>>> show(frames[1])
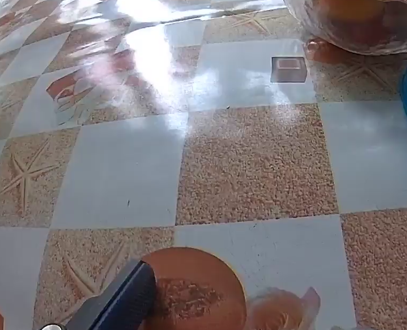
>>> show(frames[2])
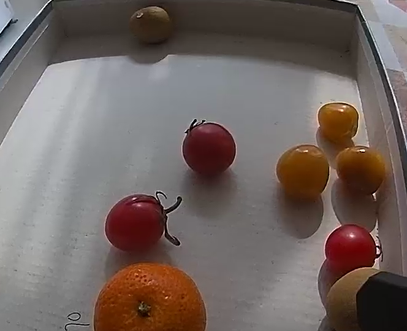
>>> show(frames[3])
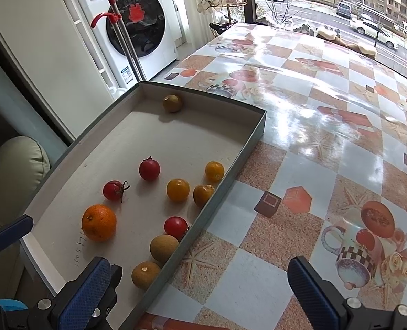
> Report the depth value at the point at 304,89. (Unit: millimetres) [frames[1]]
164
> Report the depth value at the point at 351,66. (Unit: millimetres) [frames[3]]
355
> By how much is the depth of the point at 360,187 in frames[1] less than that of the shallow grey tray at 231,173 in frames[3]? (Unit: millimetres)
78
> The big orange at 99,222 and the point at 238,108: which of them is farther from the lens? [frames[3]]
point at 238,108
